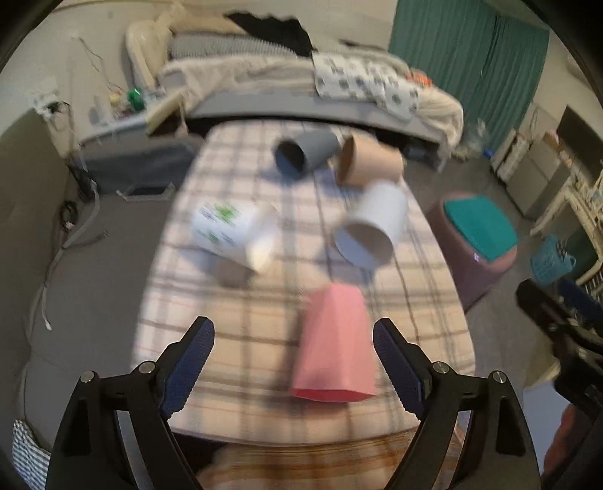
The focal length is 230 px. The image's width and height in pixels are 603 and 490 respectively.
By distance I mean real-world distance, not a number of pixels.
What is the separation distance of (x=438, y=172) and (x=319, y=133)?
5.481 feet

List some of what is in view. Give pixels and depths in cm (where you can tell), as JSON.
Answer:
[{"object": "white printed cup", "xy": [234, 235], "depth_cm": 21.2}, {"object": "pink faceted cup", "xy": [334, 345], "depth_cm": 15.9}, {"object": "plaid-covered table", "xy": [245, 332], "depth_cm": 21.5}, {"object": "tan cup", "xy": [367, 161], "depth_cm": 30.1}, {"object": "grey cup", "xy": [303, 154]}]

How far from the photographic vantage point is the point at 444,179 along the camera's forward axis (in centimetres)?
144.3

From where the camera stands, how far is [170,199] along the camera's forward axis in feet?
1.925

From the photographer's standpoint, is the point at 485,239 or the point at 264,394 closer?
the point at 264,394

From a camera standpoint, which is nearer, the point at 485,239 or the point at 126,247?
the point at 485,239

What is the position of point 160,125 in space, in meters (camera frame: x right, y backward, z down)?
(-0.645, -0.862, -0.649)

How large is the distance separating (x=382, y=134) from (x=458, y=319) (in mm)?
1670

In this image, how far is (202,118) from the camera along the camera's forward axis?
3.814 ft

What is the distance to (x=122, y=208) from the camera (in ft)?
1.822

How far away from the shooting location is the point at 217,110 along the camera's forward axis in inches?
42.26

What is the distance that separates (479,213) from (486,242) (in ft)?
0.349

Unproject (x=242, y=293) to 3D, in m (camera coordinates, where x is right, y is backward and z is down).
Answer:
(-0.053, -0.239, 0.037)

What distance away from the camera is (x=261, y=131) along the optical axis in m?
0.462

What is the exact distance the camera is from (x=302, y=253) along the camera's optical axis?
27.6 cm

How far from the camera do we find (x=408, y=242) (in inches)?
11.99

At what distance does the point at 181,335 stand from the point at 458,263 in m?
0.526

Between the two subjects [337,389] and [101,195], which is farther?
[101,195]
